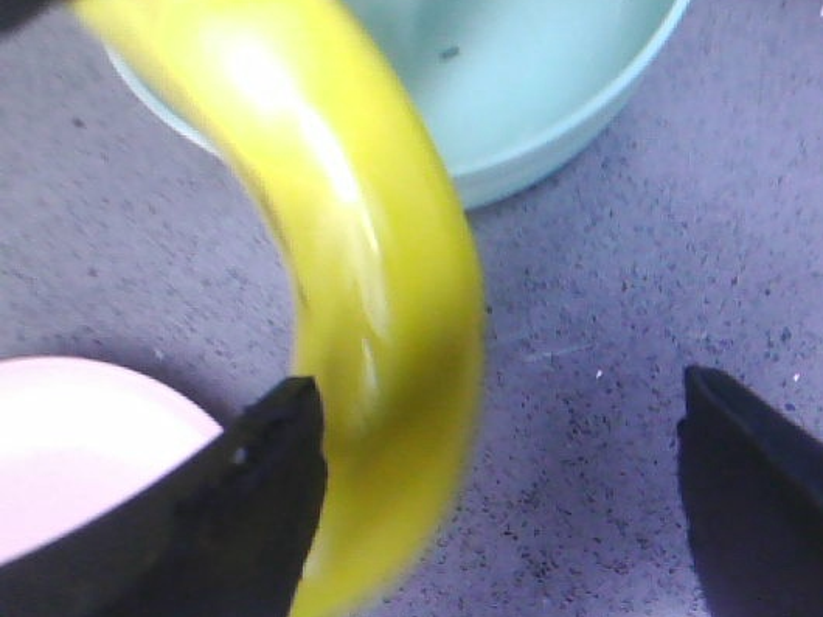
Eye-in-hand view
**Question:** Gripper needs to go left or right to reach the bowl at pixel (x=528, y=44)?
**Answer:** right

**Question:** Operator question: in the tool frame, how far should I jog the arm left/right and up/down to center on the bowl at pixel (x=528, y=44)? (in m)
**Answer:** right: 0.016, up: 0.038

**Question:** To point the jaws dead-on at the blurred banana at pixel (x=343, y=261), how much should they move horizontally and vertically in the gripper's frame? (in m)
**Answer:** left: 0.025, up: 0.025

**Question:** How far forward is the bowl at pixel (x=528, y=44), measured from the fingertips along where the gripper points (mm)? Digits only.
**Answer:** 232

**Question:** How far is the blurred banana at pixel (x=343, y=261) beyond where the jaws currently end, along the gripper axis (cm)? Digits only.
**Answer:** 2.0

